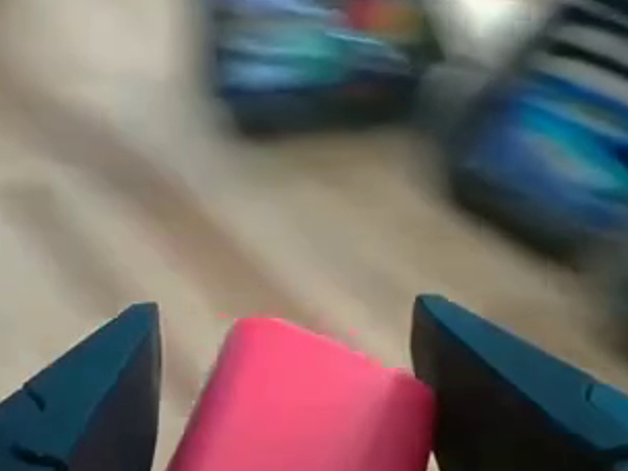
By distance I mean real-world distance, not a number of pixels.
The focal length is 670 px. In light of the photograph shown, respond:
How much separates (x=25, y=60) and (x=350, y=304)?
30.9 centimetres

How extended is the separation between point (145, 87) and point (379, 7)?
0.586ft

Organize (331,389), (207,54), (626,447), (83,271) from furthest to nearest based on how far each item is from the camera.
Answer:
(207,54), (83,271), (331,389), (626,447)

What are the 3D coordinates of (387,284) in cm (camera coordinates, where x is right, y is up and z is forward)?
(3.8, -2.6, 36.7)

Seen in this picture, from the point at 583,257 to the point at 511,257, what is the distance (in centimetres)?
3.7

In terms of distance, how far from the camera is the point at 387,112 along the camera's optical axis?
41.2 cm

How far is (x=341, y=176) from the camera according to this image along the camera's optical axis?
0.41 metres

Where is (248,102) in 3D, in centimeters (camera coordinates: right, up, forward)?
(-3.9, 7.9, 38.9)

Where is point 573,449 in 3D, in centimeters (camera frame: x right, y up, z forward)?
(2.4, -2.0, 6.7)

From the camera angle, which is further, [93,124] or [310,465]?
[93,124]

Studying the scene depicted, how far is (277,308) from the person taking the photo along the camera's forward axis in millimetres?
357

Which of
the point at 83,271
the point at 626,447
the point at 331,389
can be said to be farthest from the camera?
the point at 83,271

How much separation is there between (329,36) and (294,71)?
2.8 cm

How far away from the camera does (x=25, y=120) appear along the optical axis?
0.44 metres

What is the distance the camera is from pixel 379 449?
0.285 ft

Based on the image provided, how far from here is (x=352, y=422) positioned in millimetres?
87

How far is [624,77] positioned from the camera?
16.64 inches

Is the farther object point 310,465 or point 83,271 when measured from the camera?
point 83,271

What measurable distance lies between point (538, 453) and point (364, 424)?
0.073ft

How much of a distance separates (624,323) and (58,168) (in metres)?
0.33

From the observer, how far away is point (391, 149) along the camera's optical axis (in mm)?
422

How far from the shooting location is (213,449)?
0.08 metres

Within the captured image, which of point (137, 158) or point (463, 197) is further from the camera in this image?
point (137, 158)
